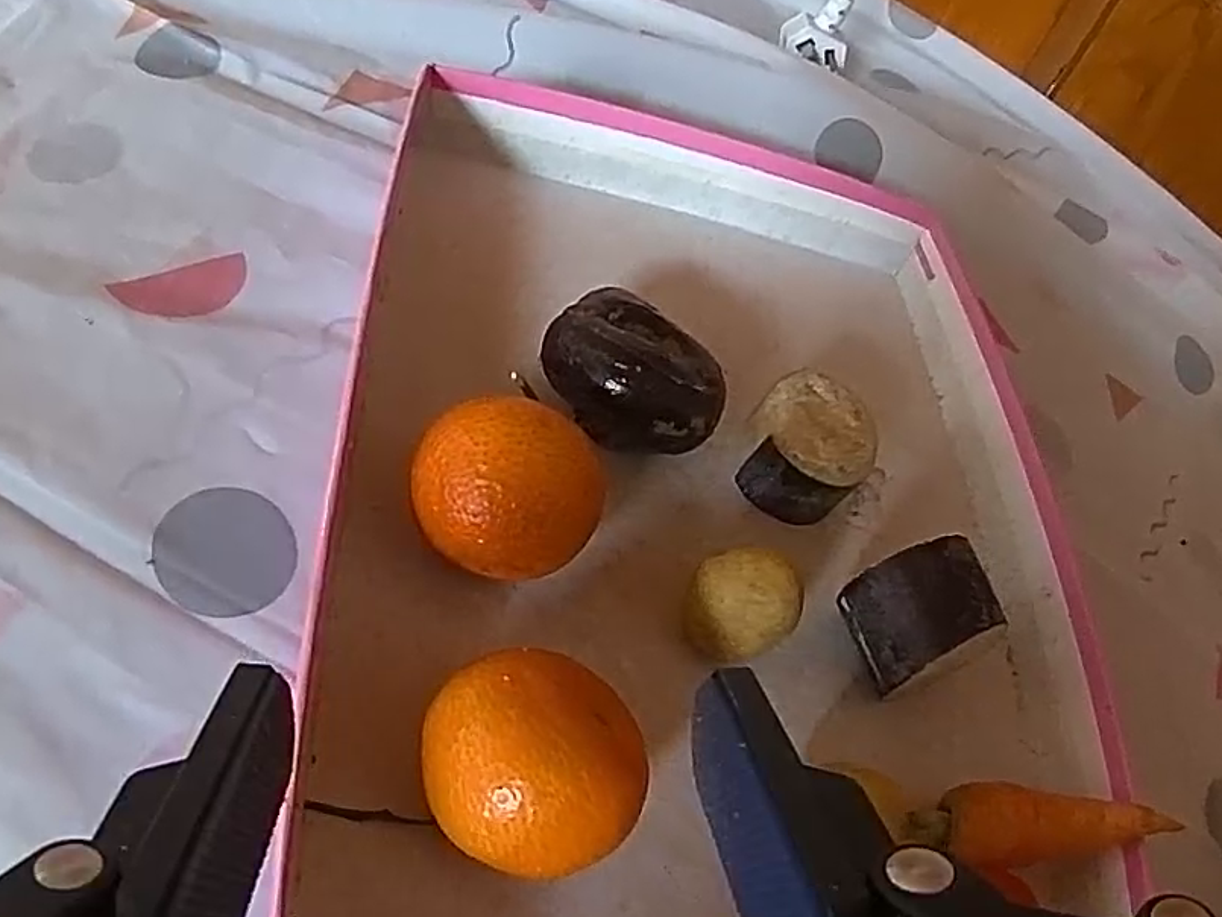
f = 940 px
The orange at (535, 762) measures 3.7 centimetres across.
